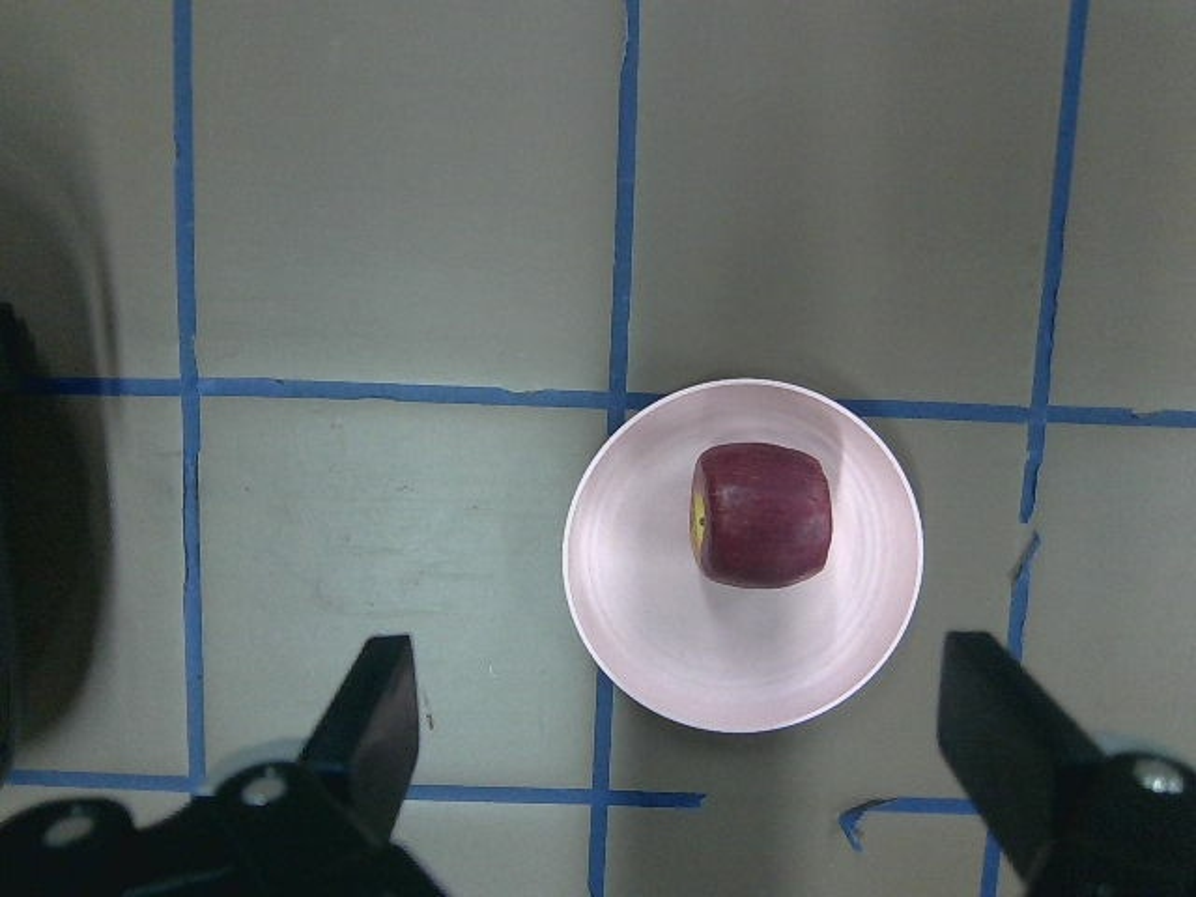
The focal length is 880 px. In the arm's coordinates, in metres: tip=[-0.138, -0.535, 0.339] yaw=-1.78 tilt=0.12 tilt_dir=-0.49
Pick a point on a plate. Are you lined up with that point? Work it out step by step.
Plate: at (724, 658)
Where the gripper would land: (629, 462)
Gap right in the image ≈ 0.053 m
Gap up in the image ≈ -0.115 m
Image right, in the arm's axes = (cos(yaw), sin(yaw)) = (cos(-1.78), sin(-1.78)) = (-0.208, -0.978)
Image up, in the arm's axes = (-sin(yaw), cos(yaw)) = (0.978, -0.208)
Move = gap right × image right + gap up × image up = 0.053 × (-0.208, -0.978) + (-0.115) × (0.978, -0.208) = (-0.123, -0.028) m
New position = tip + move = (-0.138, -0.535) + (-0.123, -0.028) = (-0.261, -0.563) m
Distance to move = √((-0.123)² + (-0.028)²) = 0.126 m
Lined up (within 0.02 m)? 0.126 ≥ 0.02, so no
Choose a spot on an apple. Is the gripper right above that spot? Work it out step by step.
Apple: at (761, 524)
Where the gripper would land: (629, 462)
Gap right in the image ≈ 0.060 m
Gap up in the image ≈ -0.024 m
Image right, in the arm's axes = (cos(yaw), sin(yaw)) = (cos(-1.78), sin(-1.78)) = (-0.208, -0.978)
Image up, in the arm's axes = (-sin(yaw), cos(yaw)) = (0.978, -0.208)
Move = gap right × image right + gap up × image up = 0.060 × (-0.208, -0.978) + (-0.024) × (0.978, -0.208) = (-0.036, -0.054) m
New position = tip + move = (-0.138, -0.535) + (-0.036, -0.054) = (-0.174, -0.589) m
Distance to move = √((-0.036)² + (-0.054)²) = 0.065 m
Lined up (within 0.02 m)? 0.065 ≥ 0.02, so no
